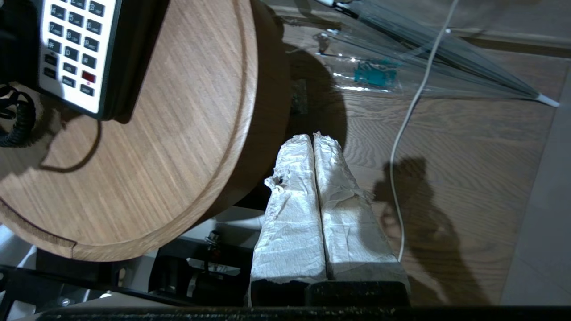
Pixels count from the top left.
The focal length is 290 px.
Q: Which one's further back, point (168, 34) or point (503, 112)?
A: point (503, 112)
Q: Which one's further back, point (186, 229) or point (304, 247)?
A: point (186, 229)
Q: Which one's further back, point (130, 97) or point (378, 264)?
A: point (130, 97)
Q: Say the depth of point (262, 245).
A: 79 millimeters
